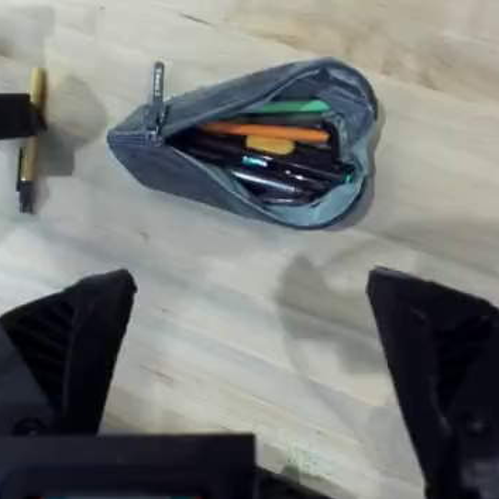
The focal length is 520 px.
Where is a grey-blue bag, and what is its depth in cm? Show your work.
Position in the image: (323, 79)
Edges: (109, 143), (370, 143)
Span in the image = 370 − 109 = 261 px
Real span ≈ 21.8 cm
Distance from the camera = focal length × real span / span in the image = 520 × 21.8 / 261 = 43.4 cm
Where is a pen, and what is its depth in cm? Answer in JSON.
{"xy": [38, 79], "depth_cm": 51.5}
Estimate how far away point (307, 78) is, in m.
0.40
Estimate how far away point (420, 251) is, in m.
0.46
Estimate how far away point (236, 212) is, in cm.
44.1
